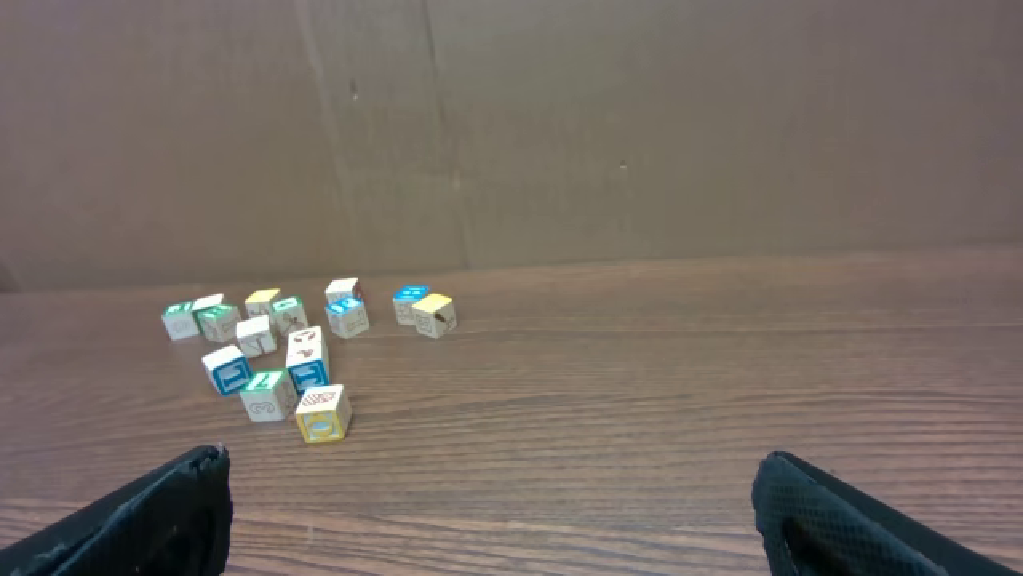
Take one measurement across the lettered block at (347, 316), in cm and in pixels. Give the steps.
True size ≈ 4.1 cm
Opposite edges: (342, 297), (353, 336)
Size in pixels = √((353 − 342)² + (336 − 297)²) = 41 px
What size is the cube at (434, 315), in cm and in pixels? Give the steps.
True size ≈ 4.3 cm
Opposite edges: (430, 295), (439, 337)
Size in pixels = √((439 − 430)² + (337 − 295)²) = 43 px
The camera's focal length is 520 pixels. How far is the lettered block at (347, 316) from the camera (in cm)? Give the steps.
Distance from the camera = focal length × true size / size in pixels = 520 × 4.1 / 41 = 52.0 cm
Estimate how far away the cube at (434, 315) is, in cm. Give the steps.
Distance from the camera = focal length × true size / size in pixels = 520 × 4.3 / 43 = 52.0 cm
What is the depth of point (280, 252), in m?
0.698
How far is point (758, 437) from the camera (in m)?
0.339
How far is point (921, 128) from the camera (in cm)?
50.8
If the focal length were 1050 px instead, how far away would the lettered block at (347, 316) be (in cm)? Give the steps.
Distance from the camera = focal length × true size / size in pixels = 1050 × 4.1 / 41 = 105.0 cm
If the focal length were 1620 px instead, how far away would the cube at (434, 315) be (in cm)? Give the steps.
Distance from the camera = focal length × true size / size in pixels = 1620 × 4.3 / 43 = 162.0 cm
